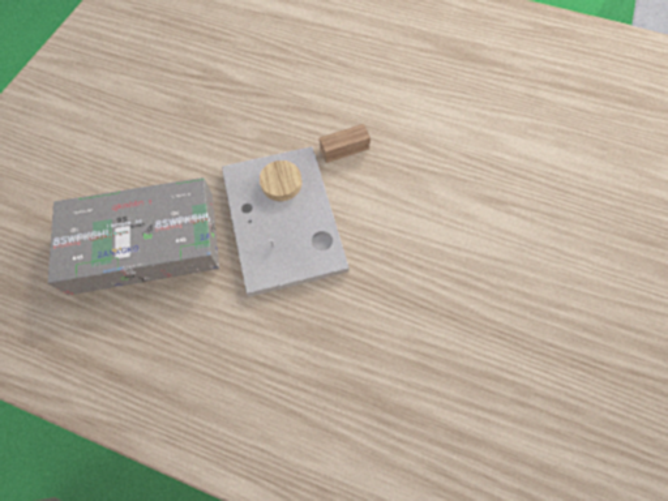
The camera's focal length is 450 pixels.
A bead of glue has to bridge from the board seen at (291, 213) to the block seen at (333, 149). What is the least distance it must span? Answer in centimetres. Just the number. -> 0.9
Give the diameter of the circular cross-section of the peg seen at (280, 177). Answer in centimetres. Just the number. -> 4.6
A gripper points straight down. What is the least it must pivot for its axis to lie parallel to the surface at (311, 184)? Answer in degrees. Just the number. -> 90
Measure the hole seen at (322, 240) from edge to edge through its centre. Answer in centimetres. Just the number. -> 2.3
